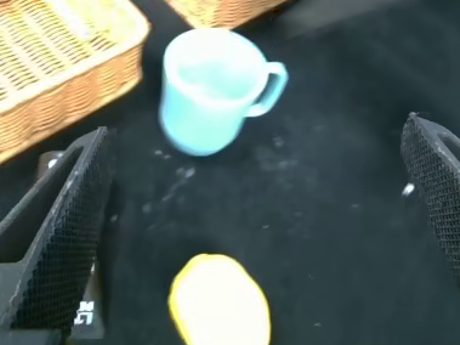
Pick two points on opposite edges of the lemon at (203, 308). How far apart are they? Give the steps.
Real size ≈ 6.8 cm
Endpoints: (169, 308), (268, 308)
Size in the image = 268 − 169 = 99 px
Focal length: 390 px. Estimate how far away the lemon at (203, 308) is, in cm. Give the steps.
Distance from the camera = focal length × real size / size in the image = 390 × 6.8 / 99 = 26.8 cm
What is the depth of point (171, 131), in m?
0.356
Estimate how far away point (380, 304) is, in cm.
33.9
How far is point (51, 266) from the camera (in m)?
0.083
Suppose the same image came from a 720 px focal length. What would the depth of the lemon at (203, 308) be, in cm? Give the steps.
Distance from the camera = focal length × real size / size in the image = 720 × 6.8 / 99 = 49.5 cm
